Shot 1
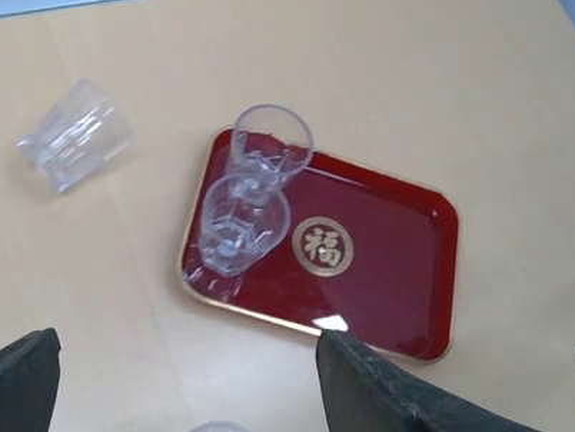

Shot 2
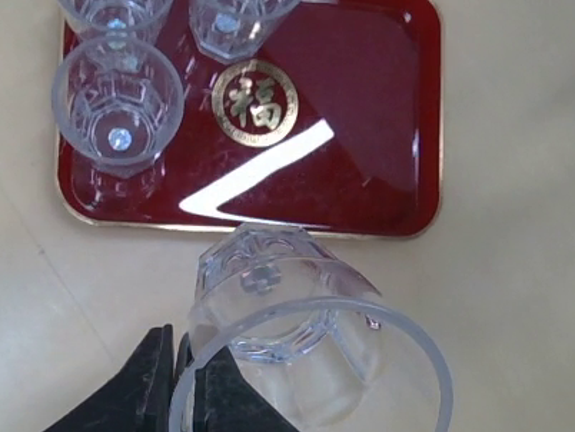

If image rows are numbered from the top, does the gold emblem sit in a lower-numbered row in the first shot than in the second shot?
no
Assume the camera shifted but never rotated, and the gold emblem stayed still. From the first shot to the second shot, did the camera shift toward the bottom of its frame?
yes
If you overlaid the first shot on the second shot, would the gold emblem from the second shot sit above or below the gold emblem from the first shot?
above
